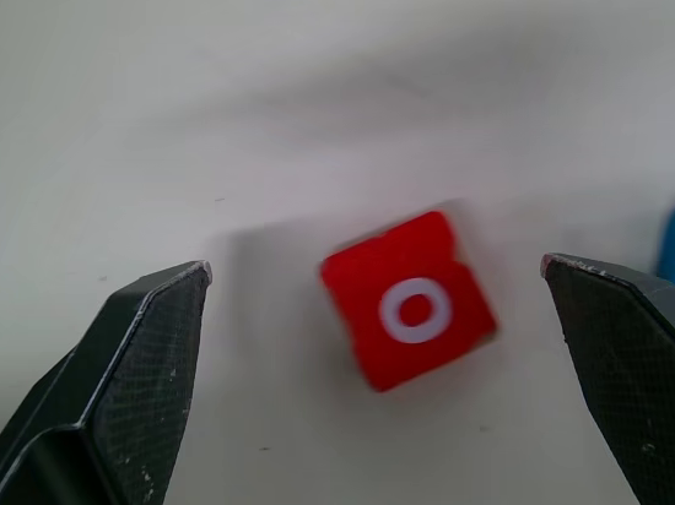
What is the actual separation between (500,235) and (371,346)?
0.040 meters

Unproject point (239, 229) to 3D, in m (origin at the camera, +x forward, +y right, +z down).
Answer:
(0.117, -0.024, -0.006)

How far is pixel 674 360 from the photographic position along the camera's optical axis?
64 mm

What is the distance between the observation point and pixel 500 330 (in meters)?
0.110

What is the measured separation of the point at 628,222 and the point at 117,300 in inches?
4.38

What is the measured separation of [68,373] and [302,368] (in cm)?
5.8

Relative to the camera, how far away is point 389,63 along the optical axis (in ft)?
0.402

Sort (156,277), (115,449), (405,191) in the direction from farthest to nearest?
1. (405,191)
2. (156,277)
3. (115,449)

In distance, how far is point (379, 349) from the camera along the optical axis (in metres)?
0.106

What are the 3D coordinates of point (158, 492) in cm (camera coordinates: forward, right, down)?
(7.2, -2.7, 3.6)

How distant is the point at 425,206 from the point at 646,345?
0.057 metres

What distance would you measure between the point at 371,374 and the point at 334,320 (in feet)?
0.050

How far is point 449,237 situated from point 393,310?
0.021m

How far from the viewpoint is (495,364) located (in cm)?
10.9

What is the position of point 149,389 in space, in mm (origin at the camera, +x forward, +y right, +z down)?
(71, -28, 20)

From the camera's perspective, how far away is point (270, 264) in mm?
116

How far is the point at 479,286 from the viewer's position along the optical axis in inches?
4.40

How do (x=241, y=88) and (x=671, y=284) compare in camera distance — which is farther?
(x=241, y=88)

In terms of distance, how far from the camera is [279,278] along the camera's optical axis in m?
0.115

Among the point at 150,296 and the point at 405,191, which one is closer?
the point at 150,296

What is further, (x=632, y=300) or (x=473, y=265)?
(x=473, y=265)

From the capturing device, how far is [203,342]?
0.371 feet

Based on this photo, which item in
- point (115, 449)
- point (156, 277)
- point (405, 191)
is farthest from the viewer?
point (405, 191)
